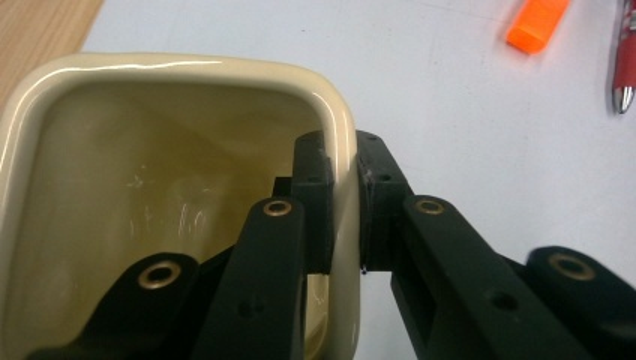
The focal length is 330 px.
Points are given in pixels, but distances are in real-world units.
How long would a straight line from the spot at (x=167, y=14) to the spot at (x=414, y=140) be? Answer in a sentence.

The spot at (x=167, y=14) and the spot at (x=414, y=140) sit about 0.182 m from each other.

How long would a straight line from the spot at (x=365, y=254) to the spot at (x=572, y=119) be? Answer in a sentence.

The spot at (x=365, y=254) and the spot at (x=572, y=119) sit about 0.203 m from each other.

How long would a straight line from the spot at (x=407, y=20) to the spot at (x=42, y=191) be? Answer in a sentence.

The spot at (x=407, y=20) and the spot at (x=42, y=191) sit about 0.221 m from each other.

